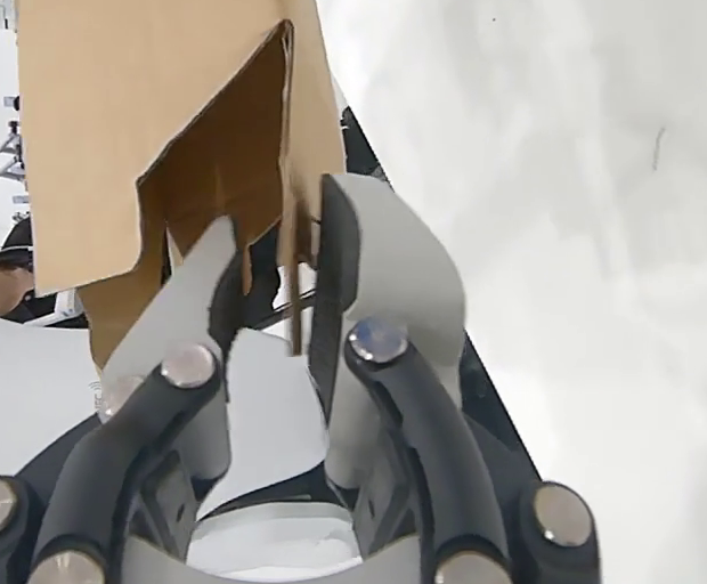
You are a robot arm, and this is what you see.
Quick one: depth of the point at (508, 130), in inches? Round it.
roughly 11 in
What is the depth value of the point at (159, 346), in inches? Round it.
roughly 3 in
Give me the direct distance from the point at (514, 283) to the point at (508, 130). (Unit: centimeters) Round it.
roughly 8 cm
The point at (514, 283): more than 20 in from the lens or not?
no
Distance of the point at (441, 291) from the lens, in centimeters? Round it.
roughly 9 cm
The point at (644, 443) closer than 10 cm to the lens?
no
